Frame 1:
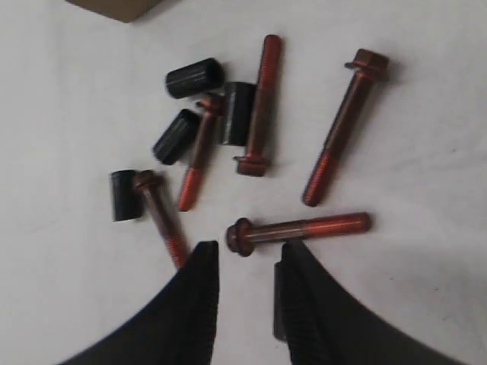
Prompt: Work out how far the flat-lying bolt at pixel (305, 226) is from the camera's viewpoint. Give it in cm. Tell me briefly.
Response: Estimated at 17.5 cm.

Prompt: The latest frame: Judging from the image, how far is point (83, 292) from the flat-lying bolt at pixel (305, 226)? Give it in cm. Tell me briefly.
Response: approx 20.7 cm

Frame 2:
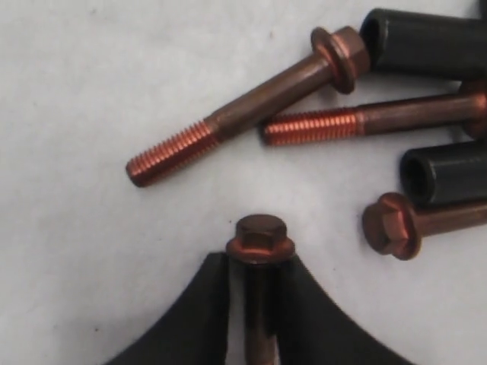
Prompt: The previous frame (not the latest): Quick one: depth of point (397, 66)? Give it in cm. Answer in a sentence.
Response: The camera is 16.4 cm from point (397, 66).

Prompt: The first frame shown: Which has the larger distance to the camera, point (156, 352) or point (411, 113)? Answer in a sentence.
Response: It would be point (411, 113).

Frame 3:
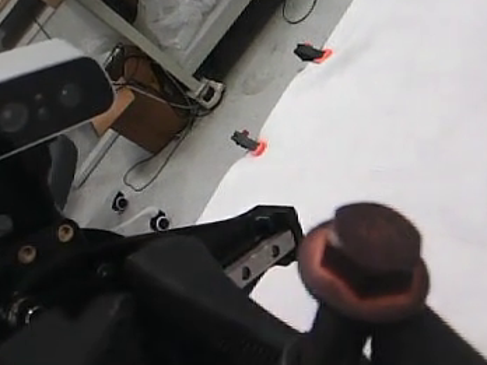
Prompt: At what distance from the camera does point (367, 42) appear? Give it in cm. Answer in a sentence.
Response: It's roughly 71.9 cm from the lens.

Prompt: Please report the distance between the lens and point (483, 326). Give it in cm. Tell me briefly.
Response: Around 45.2 cm.

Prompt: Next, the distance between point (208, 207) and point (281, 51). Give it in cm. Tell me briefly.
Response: Estimated: 176.9 cm.

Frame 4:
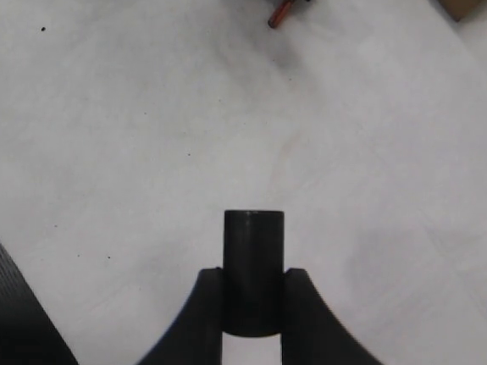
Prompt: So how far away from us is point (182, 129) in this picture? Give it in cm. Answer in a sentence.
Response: The depth is 36.0 cm.

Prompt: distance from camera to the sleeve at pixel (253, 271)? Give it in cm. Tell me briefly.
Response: Roughly 11.2 cm from the viewpoint.

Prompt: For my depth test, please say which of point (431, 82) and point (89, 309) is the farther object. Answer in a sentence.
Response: Point (431, 82) is farther.

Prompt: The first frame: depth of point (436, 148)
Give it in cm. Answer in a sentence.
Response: That's 15.4 cm.

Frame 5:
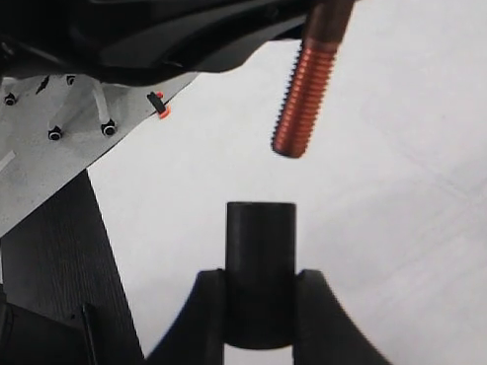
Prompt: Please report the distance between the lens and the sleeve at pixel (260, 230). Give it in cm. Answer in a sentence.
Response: Its depth is about 11.3 cm.

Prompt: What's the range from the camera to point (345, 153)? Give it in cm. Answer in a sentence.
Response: It's about 47.0 cm away.

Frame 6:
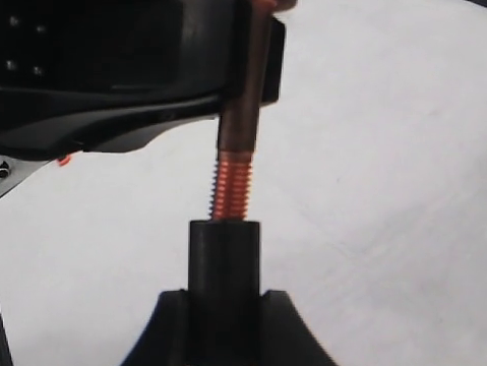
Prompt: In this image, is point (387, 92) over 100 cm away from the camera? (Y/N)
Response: N

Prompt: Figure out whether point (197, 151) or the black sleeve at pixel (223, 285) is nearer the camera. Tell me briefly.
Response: Should be the black sleeve at pixel (223, 285).

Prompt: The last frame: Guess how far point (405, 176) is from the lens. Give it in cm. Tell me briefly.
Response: About 45.8 cm from the camera.

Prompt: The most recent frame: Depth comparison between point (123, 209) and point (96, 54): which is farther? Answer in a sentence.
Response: Point (123, 209) sits farther back.

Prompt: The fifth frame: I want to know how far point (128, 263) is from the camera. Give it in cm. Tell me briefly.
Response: Estimated at 54.5 cm.

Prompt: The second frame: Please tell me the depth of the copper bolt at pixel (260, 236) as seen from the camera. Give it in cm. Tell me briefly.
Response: Looks like 10.2 cm.

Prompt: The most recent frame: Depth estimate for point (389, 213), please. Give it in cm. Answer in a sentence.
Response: That's 44.0 cm.

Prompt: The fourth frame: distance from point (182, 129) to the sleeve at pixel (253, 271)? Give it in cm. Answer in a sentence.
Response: That's roughly 26.3 cm.

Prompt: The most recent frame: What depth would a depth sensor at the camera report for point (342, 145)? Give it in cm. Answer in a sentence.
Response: The camera is 50.6 cm from point (342, 145).

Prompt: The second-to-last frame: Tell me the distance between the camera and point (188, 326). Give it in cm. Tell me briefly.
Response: Close to 9.0 cm.

